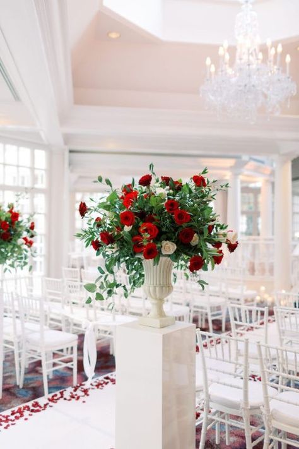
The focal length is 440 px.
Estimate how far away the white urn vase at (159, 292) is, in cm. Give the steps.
Endpoints: (160, 257), (162, 328)
Physical span ≈ 38.5 cm
Apparent span = √((162 − 160)² + (328 − 257)²) = 71 px
Depth = focal length × physical span / apparent span = 440 × 38.5 / 71 = 238.6 cm
